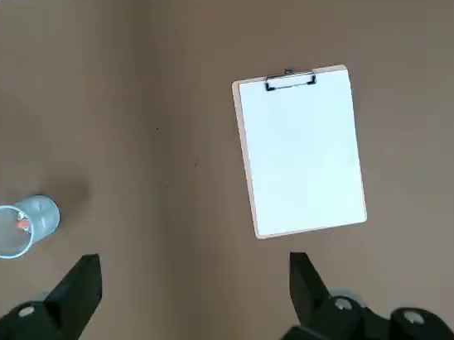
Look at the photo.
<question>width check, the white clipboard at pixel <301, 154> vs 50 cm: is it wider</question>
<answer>Nope.</answer>
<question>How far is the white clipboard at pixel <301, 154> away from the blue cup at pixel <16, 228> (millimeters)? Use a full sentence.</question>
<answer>The white clipboard at pixel <301, 154> and the blue cup at pixel <16, 228> sit about 549 mm from each other.</answer>
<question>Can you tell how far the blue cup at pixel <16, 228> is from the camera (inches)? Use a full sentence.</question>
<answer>In this image, the depth of the blue cup at pixel <16, 228> is roughly 22.8 in.</answer>
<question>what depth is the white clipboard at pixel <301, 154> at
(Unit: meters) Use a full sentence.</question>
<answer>From the lens, the white clipboard at pixel <301, 154> is about 0.621 m away.</answer>
